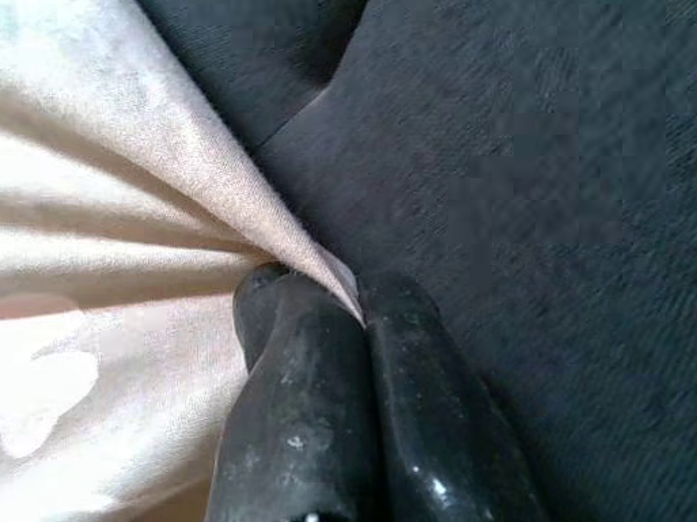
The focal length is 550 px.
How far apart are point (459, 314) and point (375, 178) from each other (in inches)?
1.44

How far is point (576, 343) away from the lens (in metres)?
0.105

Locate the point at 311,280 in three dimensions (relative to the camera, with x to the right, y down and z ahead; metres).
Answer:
(-0.007, 0.004, 0.097)

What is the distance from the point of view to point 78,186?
0.094 meters

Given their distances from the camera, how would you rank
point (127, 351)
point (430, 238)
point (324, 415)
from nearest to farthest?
point (324, 415), point (127, 351), point (430, 238)

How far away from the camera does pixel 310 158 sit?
12.9 centimetres

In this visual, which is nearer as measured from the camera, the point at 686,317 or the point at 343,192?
the point at 686,317

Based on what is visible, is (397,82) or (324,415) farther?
(397,82)

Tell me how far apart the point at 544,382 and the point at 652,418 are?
19 mm

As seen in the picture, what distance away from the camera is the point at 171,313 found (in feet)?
0.318

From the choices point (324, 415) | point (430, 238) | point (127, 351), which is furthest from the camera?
point (430, 238)

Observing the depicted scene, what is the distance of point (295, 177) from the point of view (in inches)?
4.94

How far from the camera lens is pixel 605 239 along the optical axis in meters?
0.101

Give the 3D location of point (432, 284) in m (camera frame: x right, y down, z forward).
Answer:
(0.018, 0.005, 0.122)

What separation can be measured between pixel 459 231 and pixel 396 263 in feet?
0.052

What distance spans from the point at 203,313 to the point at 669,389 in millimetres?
83

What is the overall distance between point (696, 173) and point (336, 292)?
62 mm

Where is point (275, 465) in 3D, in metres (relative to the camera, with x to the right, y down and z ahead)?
(-0.007, 0.020, 0.054)

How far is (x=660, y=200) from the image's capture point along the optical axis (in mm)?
96

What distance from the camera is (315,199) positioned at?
0.124m

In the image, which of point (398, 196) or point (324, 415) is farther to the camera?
point (398, 196)

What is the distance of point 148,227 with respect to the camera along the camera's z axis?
0.096m

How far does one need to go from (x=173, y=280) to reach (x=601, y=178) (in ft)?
0.262
